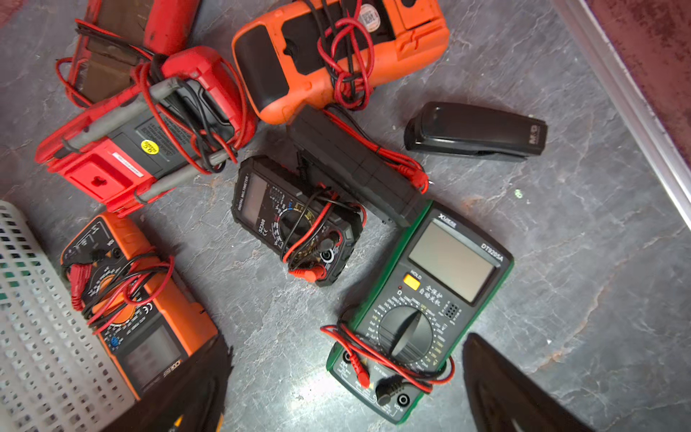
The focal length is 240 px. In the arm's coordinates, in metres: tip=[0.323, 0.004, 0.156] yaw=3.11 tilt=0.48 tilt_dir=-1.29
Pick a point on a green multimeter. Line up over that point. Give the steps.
Green multimeter: at (422, 311)
Going straight down, the gripper lands at: (366, 265)
Error right in the picture ≈ 0.049 m
Error up in the picture ≈ -0.027 m
Picture right, in the arm's axes = (cos(yaw), sin(yaw)) = (cos(3.11), sin(3.11)) = (-1.000, 0.032)
Picture up, in the arm's axes = (-sin(yaw), cos(yaw)) = (-0.032, -1.000)
Move = error right × picture right + error up × picture up = 0.049 × (-1.000, 0.032) + (-0.027) × (-0.032, -1.000) = (-0.048, 0.029) m
Target = tip + move = (0.323, 0.004) + (-0.048, 0.029) = (0.275, 0.033) m
Length of the move = √((-0.048)² + 0.029²) = 0.056 m
Lined up before moving (within 0.02 m)? 0.056 ≥ 0.02, so no
